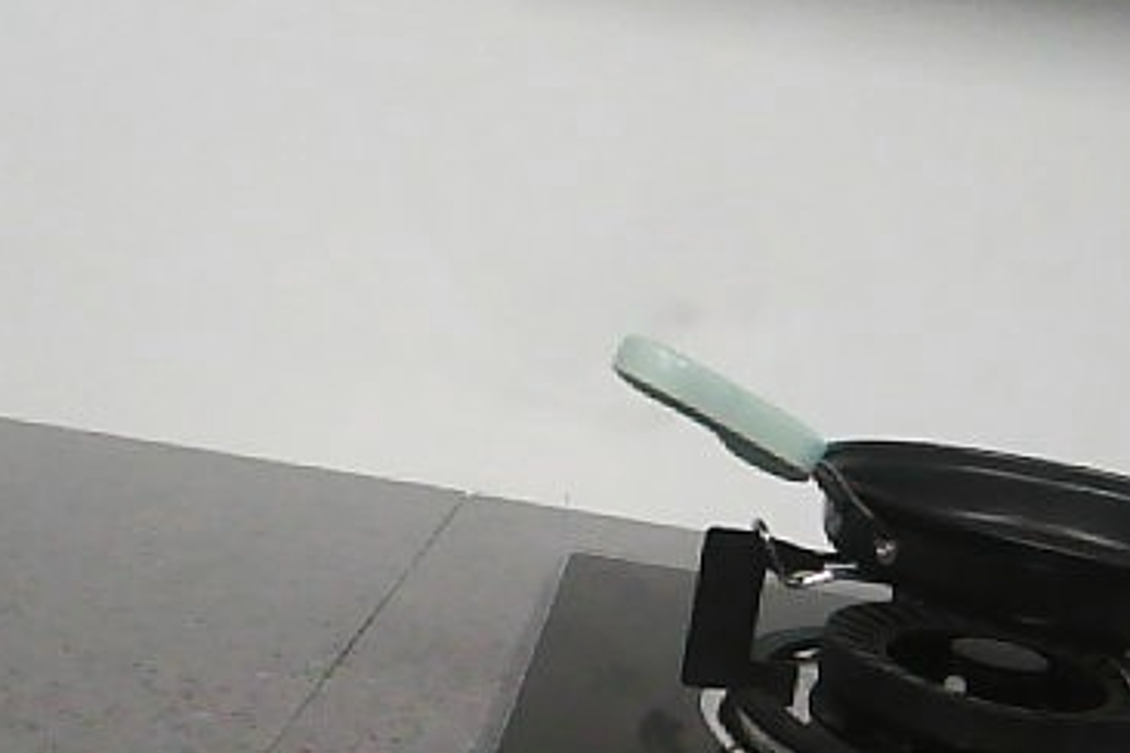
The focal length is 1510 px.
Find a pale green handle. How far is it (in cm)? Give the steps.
Pixel: (754, 427)
Opposite edges: (619, 351), (814, 465)
Apparent span = sqrt((814 - 619)^2 + (465 - 351)^2) = 226 px
Real span ≈ 6.2 cm
Distance from the camera = focal length * real span / apparent span = 1510 * 6.2 / 226 = 41.4 cm
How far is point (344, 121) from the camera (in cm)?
70.2
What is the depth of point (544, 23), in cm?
68.5
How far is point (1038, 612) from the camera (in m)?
0.39
